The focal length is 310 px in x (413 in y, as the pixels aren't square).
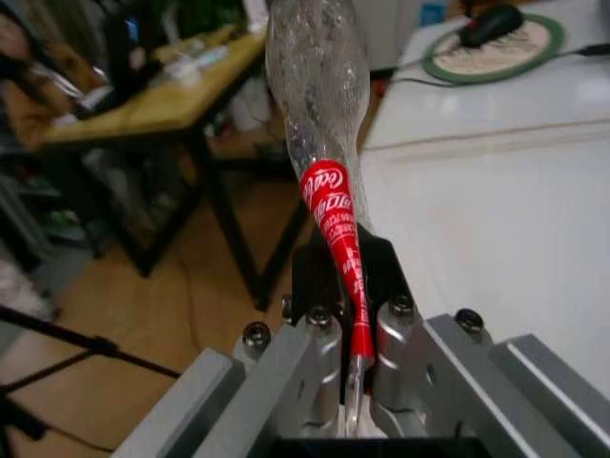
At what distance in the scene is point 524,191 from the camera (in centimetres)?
32.9

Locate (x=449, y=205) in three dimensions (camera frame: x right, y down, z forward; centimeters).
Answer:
(16.6, -1.6, 35.1)

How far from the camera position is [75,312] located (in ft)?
5.915

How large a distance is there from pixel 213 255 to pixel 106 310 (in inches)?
25.89

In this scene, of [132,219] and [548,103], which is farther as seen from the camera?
[132,219]

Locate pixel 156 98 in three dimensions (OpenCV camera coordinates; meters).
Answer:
(-0.565, -0.362, 1.182)

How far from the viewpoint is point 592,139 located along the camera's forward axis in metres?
0.344

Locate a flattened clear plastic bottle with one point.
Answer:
(319,86)

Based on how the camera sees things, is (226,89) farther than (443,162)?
Yes

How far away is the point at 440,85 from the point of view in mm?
518

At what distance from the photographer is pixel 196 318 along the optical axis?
4.886 feet

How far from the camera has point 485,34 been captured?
1.798 ft

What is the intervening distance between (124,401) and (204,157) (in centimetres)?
91.5

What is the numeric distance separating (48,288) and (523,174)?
8.642 ft

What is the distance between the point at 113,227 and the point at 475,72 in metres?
1.820

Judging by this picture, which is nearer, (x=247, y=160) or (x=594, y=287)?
(x=594, y=287)

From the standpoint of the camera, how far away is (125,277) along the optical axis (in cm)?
187.8

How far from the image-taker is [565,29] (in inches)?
19.77
